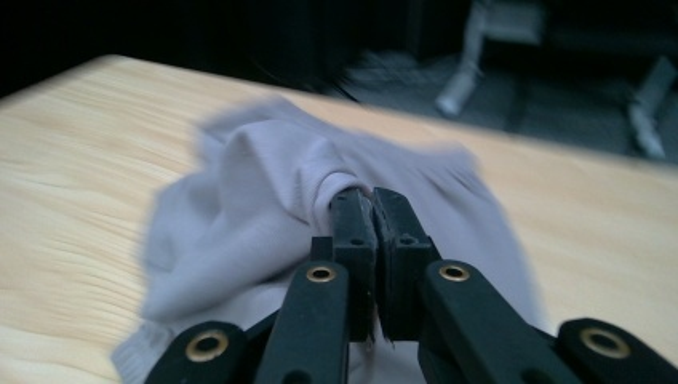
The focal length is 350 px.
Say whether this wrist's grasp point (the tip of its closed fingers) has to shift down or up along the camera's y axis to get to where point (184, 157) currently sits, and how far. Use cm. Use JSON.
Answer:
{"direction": "up", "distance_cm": 4.2}

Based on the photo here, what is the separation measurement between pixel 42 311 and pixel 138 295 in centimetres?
6.4

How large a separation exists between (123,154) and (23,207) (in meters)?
0.096

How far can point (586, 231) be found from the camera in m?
0.270

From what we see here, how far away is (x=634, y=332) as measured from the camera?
21.2 cm

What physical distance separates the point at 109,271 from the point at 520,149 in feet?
1.242

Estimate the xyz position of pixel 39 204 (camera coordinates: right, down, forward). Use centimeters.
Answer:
(-27.4, 1.1, 31.6)

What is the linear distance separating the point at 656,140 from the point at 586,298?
1676 mm

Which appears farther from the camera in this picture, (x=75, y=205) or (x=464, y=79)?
(x=464, y=79)

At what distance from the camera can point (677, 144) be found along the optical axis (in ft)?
4.702

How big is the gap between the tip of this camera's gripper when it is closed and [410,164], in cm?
22.5

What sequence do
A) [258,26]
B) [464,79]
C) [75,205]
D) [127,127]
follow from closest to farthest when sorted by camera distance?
[75,205] → [127,127] → [258,26] → [464,79]

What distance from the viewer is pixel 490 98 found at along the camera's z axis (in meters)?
1.761

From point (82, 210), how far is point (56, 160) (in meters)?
0.101

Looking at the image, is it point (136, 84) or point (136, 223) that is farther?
point (136, 84)

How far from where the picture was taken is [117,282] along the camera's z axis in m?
0.252

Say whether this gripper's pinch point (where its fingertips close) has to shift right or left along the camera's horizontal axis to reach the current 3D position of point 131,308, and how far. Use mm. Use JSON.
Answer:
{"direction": "left", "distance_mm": 150}

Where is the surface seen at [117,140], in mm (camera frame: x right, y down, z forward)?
(-248, -58, 387)

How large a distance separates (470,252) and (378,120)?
193mm

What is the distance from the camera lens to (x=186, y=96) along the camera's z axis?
0.455 m

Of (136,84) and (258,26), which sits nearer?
(136,84)

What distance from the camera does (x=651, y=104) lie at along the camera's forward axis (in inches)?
62.53

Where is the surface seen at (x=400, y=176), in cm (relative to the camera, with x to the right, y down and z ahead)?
(5.6, -1.3, 31.5)

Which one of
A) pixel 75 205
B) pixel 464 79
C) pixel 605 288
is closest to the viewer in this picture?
pixel 605 288

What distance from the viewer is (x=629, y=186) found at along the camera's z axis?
0.997 feet

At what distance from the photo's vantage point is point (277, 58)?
1573 mm

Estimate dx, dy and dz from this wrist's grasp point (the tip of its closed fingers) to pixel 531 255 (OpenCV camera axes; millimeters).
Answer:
(134, 41, 144)
